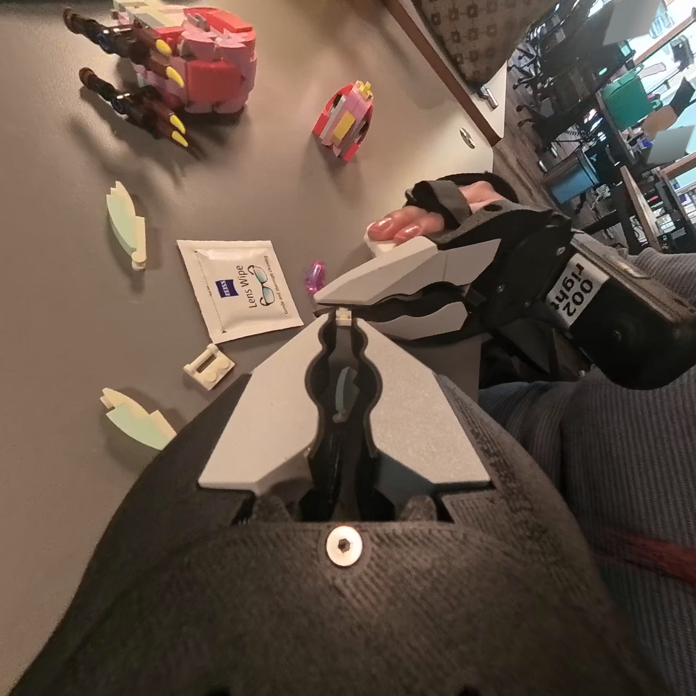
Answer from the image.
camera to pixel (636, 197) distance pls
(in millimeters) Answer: approximately 2235 mm
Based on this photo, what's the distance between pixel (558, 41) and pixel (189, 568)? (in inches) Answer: approximately 230.8 in
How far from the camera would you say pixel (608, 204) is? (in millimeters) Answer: approximately 4167 mm
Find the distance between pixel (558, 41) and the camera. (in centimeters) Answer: approximately 362.1 cm
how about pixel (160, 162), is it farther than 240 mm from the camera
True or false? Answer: false
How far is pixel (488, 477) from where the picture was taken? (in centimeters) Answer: approximately 6.5 cm
